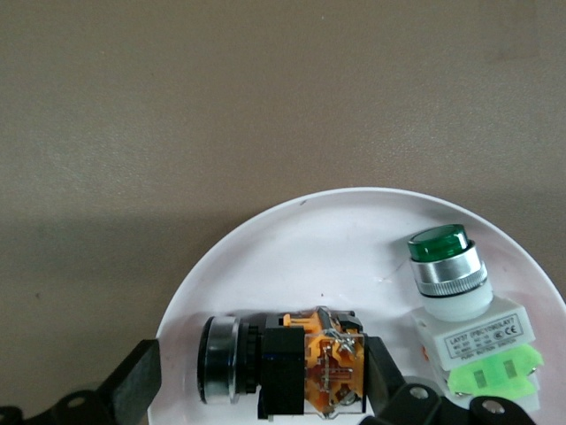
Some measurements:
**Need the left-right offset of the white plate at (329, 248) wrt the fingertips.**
right: 30 millimetres

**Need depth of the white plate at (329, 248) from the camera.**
156 millimetres

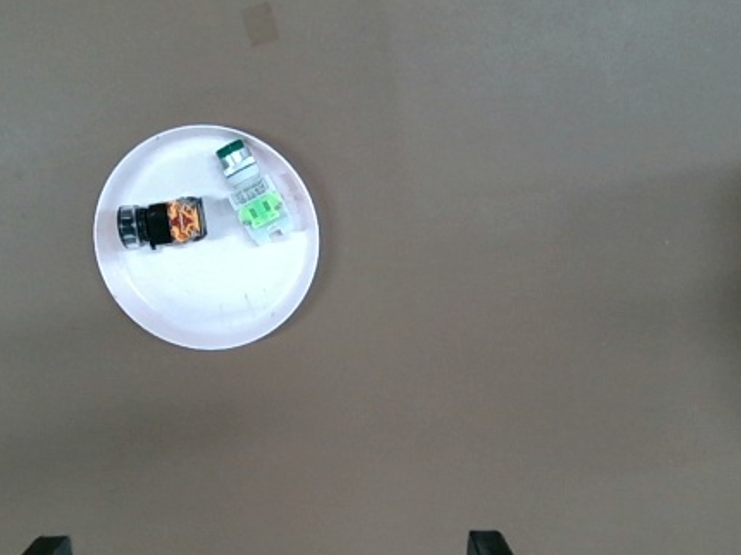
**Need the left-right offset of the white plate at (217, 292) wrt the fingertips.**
left: 75 millimetres

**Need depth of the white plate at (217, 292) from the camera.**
570 millimetres

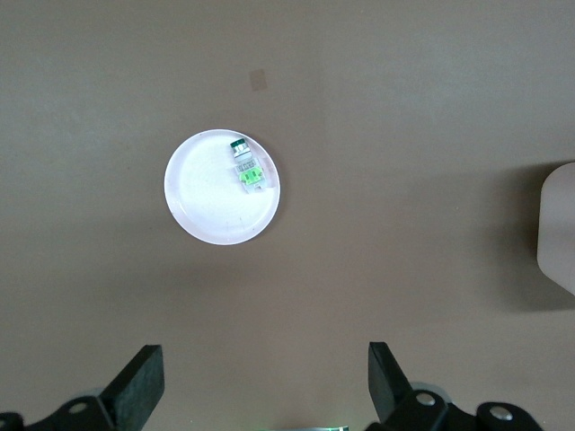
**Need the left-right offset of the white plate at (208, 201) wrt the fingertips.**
left: 124 millimetres

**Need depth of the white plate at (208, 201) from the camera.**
572 millimetres

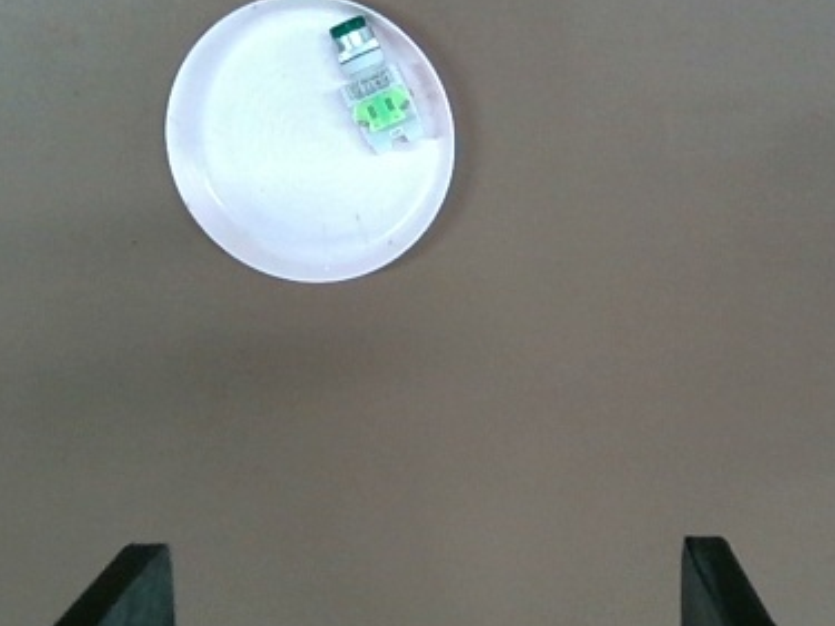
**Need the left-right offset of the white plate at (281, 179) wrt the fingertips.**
left: 126 millimetres

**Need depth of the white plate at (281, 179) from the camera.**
569 millimetres

